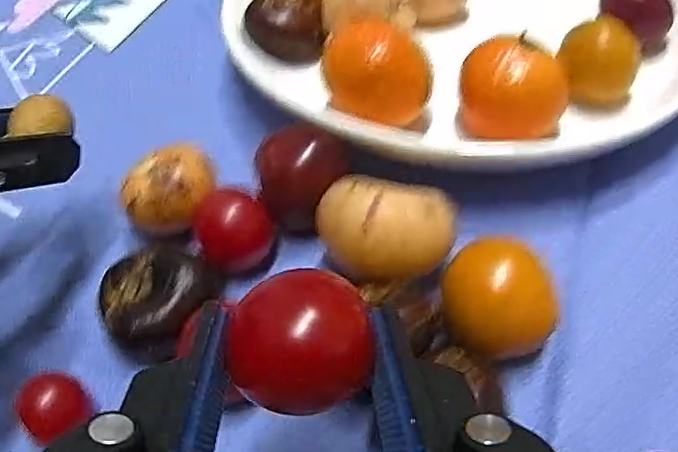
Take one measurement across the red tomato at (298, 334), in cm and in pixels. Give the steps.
True size: about 2.9 cm
Opposite edges: (295, 269), (303, 414)
Apparent size = sqrt((303 - 295)^2 + (414 - 269)^2) = 145 px
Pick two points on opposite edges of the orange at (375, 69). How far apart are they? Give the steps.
True size: about 4.4 cm
Opposite edges: (322, 56), (430, 83)
Apparent size = sqrt((430 - 322)^2 + (83 - 56)^2) = 111 px
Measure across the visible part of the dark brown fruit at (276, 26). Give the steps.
True size: about 3.8 cm
Opposite edges: (245, 24), (323, 31)
Apparent size = sqrt((323 - 245)^2 + (31 - 24)^2) = 78 px
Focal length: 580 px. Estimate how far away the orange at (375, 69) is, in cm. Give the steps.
Depth = focal length * true size / apparent size = 580 * 4.4 / 111 = 23.0 cm
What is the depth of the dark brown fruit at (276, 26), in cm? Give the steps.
Depth = focal length * true size / apparent size = 580 * 3.8 / 78 = 28.3 cm
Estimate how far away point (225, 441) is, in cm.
17.3
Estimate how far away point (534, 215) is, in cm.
21.2
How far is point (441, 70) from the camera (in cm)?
27.2
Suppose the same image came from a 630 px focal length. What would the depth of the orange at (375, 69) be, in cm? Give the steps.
Depth = focal length * true size / apparent size = 630 * 4.4 / 111 = 25.0 cm
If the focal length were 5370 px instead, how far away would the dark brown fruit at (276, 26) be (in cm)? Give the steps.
Depth = focal length * true size / apparent size = 5370 * 3.8 / 78 = 261.6 cm
